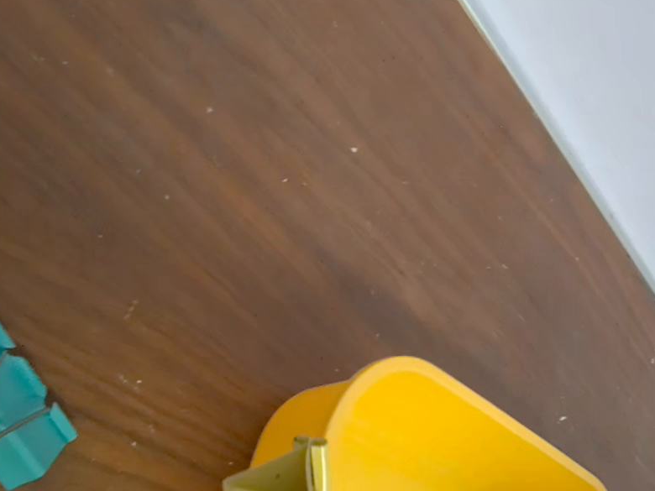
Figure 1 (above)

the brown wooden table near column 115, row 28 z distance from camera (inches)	9.9
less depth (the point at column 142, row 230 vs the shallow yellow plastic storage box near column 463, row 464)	point at column 142, row 230
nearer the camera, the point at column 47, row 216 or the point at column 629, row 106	point at column 47, row 216
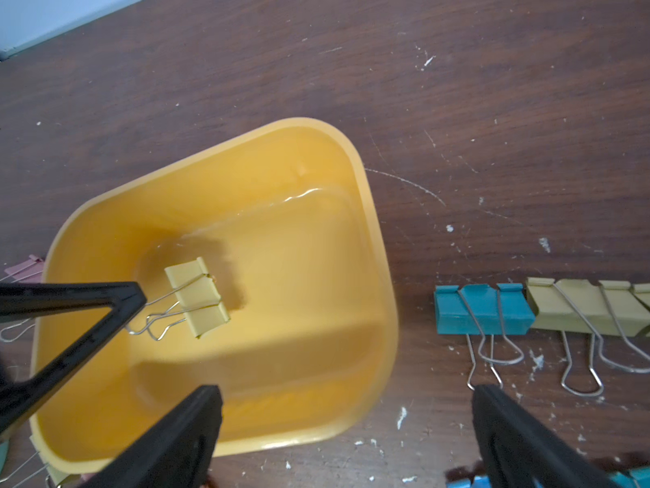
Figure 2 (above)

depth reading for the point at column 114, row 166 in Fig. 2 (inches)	12.9
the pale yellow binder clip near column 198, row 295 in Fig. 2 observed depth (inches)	8.7
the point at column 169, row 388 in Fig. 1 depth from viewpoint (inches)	9.2
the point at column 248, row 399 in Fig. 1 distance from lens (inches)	10.1
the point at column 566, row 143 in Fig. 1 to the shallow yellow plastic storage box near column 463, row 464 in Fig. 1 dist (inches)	12.0
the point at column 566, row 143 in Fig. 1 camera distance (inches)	19.9
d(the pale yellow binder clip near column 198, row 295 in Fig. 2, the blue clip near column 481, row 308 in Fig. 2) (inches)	8.0
